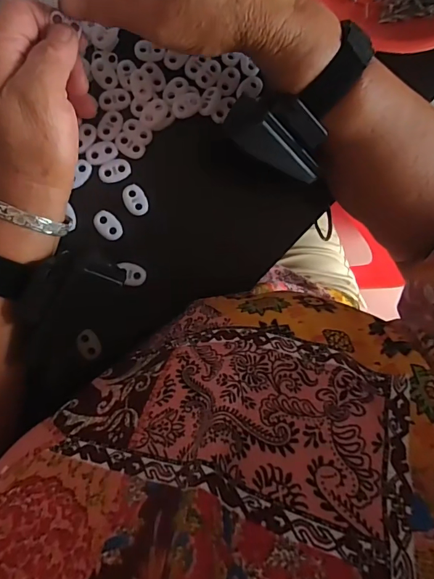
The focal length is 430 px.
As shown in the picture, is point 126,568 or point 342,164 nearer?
point 126,568

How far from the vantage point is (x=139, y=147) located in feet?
0.969

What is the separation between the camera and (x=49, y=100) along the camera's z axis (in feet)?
0.659

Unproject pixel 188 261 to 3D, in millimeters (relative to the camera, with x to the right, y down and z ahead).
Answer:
(-28, -28, 413)

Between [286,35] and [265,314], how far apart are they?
6.00 inches

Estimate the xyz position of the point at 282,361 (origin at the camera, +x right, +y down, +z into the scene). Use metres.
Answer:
(0.031, 0.034, 0.220)

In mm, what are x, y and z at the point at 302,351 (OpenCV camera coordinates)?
(41, 29, 221)

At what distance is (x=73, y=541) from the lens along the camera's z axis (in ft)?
0.607

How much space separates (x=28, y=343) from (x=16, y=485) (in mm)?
72

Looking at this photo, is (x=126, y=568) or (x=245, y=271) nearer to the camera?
(x=126, y=568)

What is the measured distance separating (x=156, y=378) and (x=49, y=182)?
4.71 inches

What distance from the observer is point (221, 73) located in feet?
0.977

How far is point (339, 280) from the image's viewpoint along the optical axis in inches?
20.96

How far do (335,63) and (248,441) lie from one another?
204 mm

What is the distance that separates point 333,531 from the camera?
0.566 feet

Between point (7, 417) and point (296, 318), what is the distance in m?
0.179

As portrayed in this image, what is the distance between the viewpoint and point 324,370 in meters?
0.211

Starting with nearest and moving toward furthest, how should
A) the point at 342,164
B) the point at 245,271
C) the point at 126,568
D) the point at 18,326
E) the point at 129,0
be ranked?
the point at 126,568
the point at 129,0
the point at 18,326
the point at 342,164
the point at 245,271

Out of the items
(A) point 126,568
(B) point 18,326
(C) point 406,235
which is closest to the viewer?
(A) point 126,568

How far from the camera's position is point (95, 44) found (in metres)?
0.281

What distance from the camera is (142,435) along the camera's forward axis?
0.699 feet

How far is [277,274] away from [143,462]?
0.275 meters
